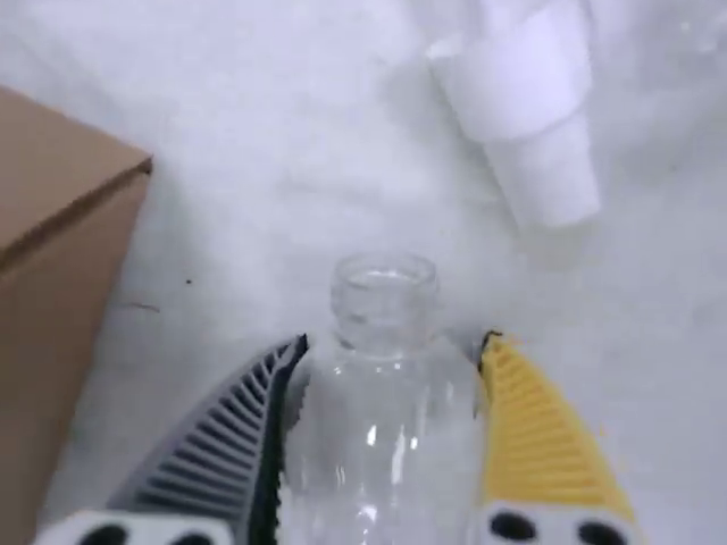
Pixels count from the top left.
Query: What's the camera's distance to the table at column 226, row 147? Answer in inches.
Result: 4.7 inches
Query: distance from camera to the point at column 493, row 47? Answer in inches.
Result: 3.9 inches
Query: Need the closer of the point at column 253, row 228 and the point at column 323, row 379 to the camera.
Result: the point at column 323, row 379
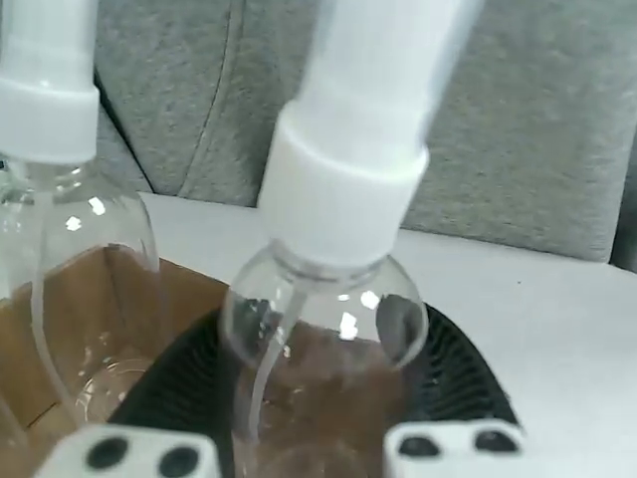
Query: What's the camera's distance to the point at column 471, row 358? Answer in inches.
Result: 3.8 inches
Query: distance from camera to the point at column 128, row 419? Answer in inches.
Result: 3.1 inches
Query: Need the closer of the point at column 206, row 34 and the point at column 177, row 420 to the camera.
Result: the point at column 177, row 420
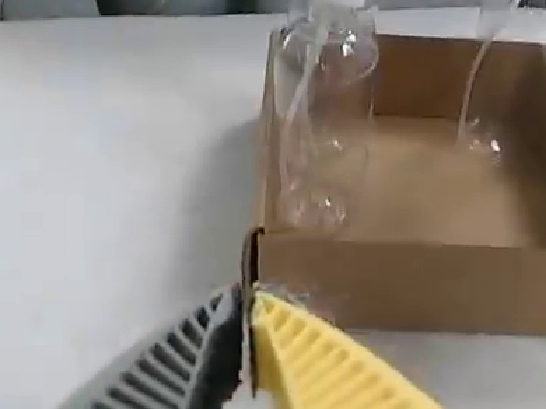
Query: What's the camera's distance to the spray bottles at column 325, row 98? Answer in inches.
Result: 11.2 inches
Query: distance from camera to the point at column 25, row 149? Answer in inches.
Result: 15.4 inches
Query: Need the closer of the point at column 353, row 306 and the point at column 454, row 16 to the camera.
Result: the point at column 353, row 306
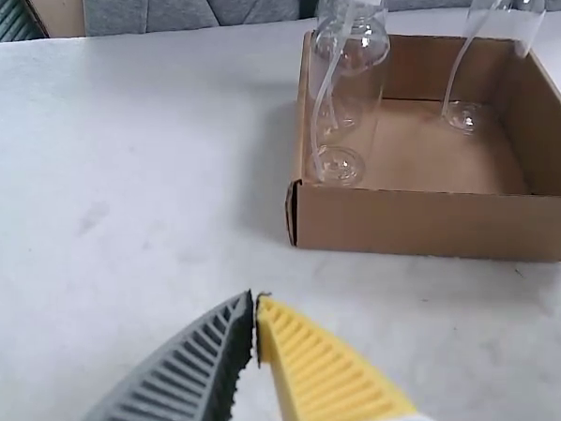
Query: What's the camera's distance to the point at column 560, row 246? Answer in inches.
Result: 9.9 inches
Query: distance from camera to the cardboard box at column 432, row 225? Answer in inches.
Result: 9.6 inches
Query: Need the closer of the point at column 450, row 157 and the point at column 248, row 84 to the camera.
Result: the point at column 450, row 157
